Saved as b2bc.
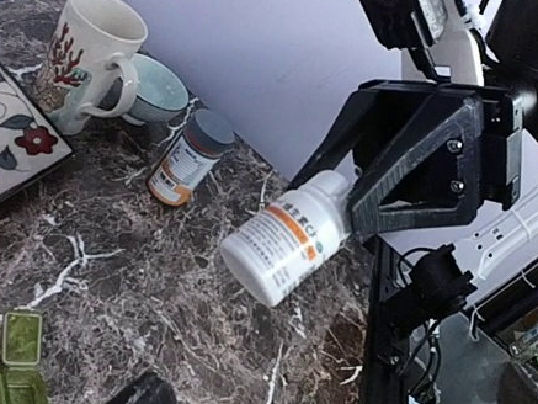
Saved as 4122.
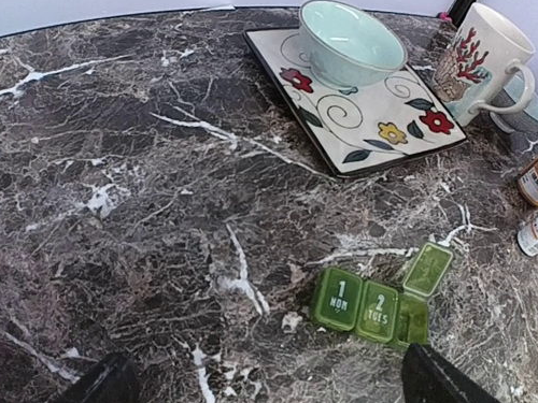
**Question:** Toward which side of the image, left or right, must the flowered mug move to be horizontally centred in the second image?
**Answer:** Left.

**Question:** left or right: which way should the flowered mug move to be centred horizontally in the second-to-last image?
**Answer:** Right.

